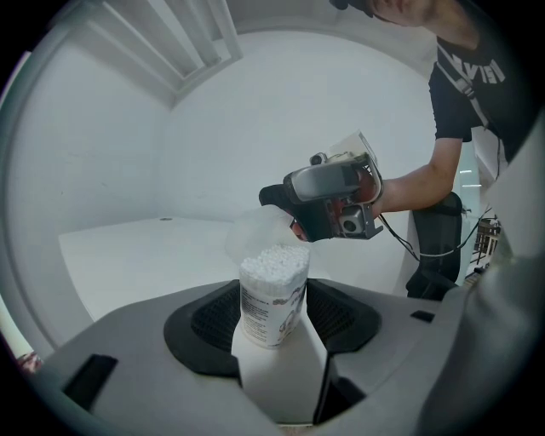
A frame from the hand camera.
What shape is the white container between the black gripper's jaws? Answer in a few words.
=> Roughly cylindrical, like a cup
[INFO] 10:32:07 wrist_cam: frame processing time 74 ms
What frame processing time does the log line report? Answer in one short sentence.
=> The log reports a frame processing time of 74 ms.
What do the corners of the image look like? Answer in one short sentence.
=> The corners are dark, as in a fisheye lens view.
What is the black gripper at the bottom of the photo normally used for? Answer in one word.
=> Grasping
What's the distance to the spot at (272, 285) from the camera position? I need it in inches. Format: JSON
=> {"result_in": 2.8}
